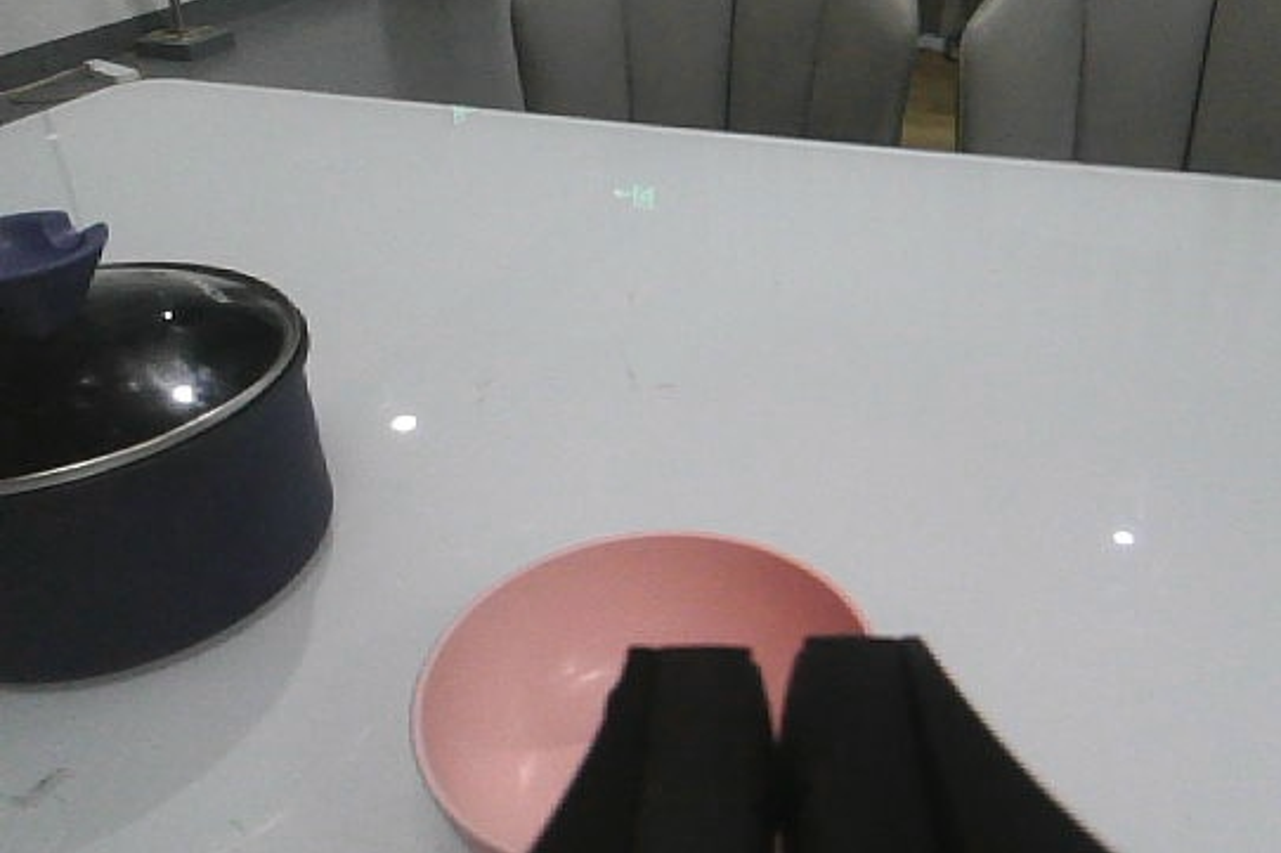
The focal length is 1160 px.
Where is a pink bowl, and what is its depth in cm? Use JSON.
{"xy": [516, 681], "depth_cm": 36.0}
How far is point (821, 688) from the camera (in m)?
0.11
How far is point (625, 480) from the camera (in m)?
0.52
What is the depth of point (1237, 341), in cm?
62.2
